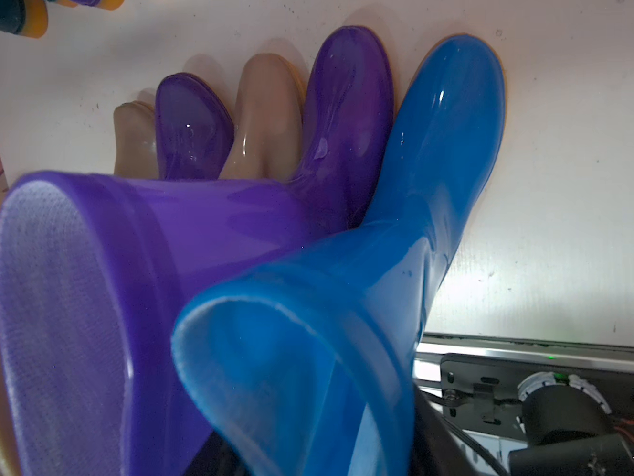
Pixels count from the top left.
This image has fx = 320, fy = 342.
[request] Forward distance along the approach axis, fingertips to the purple rain boot at (192, 115)? Roughly is fine. Reply in plain English.
[reply] Measured along the approach axis, the fingertips are short of the purple rain boot at (192, 115) by 11 inches.
[request] Can you see if the glossy purple rubber boot at (110, 249) is left of the fingertips?
[reply] yep
[request] Please report the distance between the lens and the glossy purple rubber boot at (110, 249). Roughly is fine. Reply in plain English.
[reply] The depth at the glossy purple rubber boot at (110, 249) is 3 inches.
[request] Could you tell me the side and height adjustment to line the gripper up with the purple rain boot at (192, 115)? Roughly is fine. Reply in plain English.
[reply] Along its own axes, the gripper should go toward the purple rain boot at (192, 115) by 6 inches left and 1 inch up.
